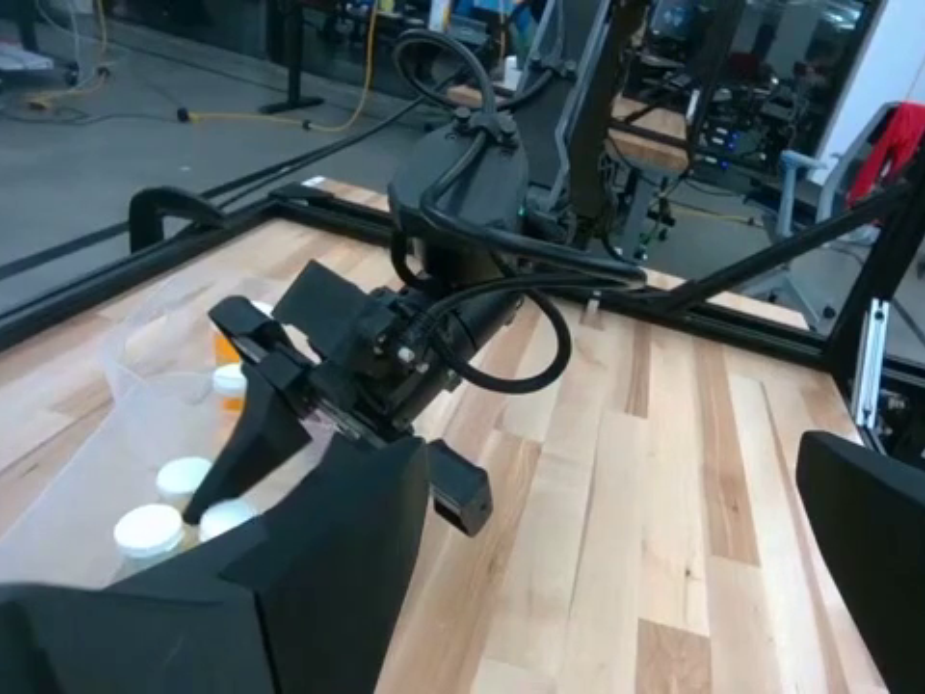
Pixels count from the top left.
With respect to the gripper tips, the lateral displacement of the white cap at (151,523) is 8 inches left.
Along the tool axis, the white cap at (151,523) sits beyond the tool tip by 6 inches.
To bring the jaws onto the white cap at (151,523) vertically in the wrist view, the gripper should travel 5 inches down.
